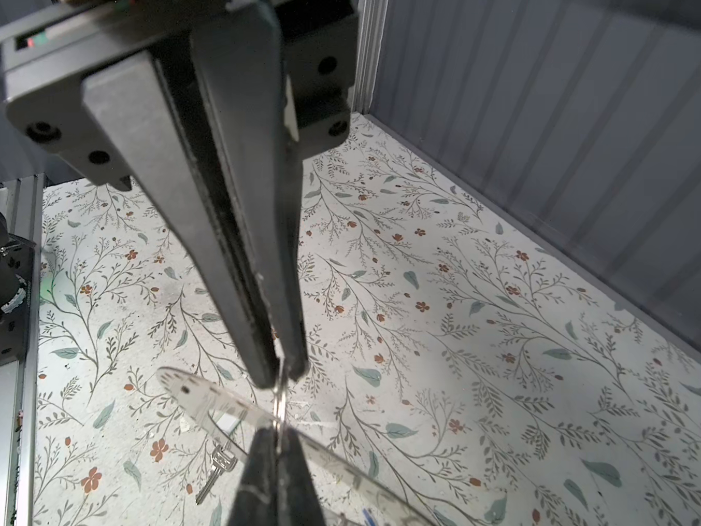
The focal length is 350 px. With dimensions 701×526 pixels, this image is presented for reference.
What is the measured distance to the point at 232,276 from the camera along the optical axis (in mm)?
77

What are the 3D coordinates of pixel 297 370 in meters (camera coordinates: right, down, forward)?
(-0.013, 0.023, 0.082)

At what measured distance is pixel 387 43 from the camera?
78.9 centimetres

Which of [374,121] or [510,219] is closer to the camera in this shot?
[510,219]

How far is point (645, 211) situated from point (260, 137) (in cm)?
59.9

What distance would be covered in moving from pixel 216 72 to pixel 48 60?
1.76 inches

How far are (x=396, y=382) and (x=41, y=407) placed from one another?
15.42 inches

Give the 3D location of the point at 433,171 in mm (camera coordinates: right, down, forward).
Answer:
(151, -167, 718)

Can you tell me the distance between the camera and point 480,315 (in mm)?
501

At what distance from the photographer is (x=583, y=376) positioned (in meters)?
0.46

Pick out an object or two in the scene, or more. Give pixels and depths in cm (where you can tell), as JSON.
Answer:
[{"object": "pale-headed key", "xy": [218, 471], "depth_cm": 32.3}, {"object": "keyring", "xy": [211, 401]}]

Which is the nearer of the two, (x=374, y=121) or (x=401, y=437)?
(x=401, y=437)

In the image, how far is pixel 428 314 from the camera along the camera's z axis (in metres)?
0.49

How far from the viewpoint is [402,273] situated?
1.738ft

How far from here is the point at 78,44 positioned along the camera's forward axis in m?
0.07

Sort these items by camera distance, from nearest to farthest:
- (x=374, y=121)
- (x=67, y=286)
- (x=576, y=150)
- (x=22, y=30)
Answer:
1. (x=22, y=30)
2. (x=67, y=286)
3. (x=576, y=150)
4. (x=374, y=121)

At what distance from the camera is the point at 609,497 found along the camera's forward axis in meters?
0.38

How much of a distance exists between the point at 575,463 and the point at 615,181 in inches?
13.66
